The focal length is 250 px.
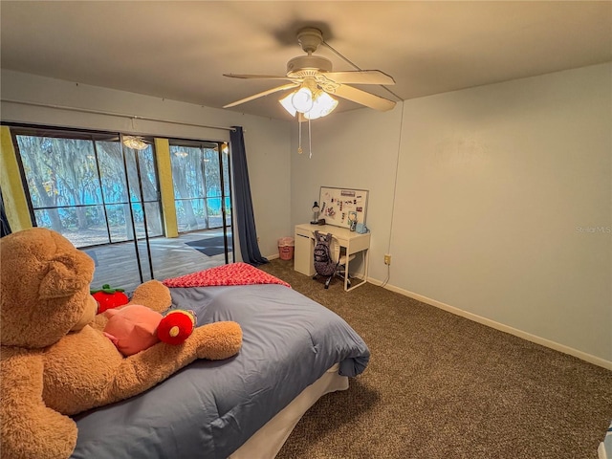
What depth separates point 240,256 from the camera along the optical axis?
153 inches

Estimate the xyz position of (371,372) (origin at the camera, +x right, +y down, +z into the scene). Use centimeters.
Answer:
(49, 107, 191)

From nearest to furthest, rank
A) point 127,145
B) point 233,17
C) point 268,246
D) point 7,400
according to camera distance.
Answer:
1. point 7,400
2. point 233,17
3. point 127,145
4. point 268,246

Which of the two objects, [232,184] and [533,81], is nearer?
[533,81]

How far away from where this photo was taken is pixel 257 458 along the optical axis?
1.27 m

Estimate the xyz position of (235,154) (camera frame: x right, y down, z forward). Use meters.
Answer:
(-0.95, -1.01, 3.43)

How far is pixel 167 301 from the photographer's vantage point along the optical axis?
1.65 meters

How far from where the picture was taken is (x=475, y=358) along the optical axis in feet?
6.79

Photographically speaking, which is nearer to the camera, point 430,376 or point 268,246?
point 430,376

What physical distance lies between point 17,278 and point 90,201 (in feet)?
11.2

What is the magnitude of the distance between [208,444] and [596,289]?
2819 millimetres

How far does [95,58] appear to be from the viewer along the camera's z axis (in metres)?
1.81

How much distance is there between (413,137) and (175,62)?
2317 mm

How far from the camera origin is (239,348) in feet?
3.94

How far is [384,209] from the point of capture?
314cm

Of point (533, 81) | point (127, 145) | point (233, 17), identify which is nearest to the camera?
point (233, 17)

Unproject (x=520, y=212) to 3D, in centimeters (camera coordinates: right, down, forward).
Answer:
(186, -15, 221)

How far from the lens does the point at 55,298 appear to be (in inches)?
31.6

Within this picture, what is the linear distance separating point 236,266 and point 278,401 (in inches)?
47.0

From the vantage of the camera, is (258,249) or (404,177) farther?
(258,249)

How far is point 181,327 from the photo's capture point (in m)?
1.08

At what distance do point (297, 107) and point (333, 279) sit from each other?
2454mm

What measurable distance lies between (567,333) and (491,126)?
1.86 m
